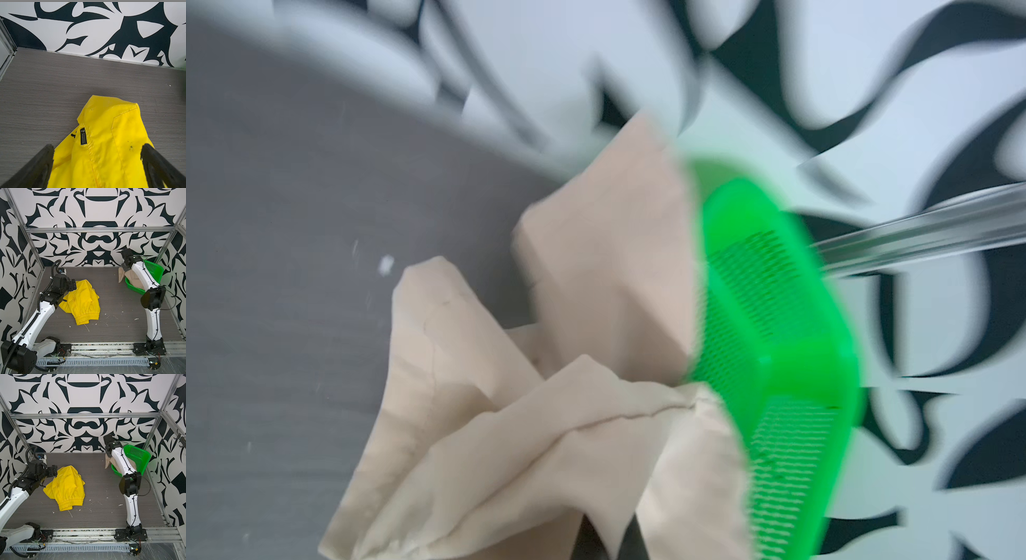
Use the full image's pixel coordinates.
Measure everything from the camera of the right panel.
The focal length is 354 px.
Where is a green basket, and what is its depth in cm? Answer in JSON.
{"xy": [769, 327], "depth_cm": 41.0}
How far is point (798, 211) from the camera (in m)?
0.379
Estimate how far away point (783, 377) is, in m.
0.423
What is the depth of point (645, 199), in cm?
21.8
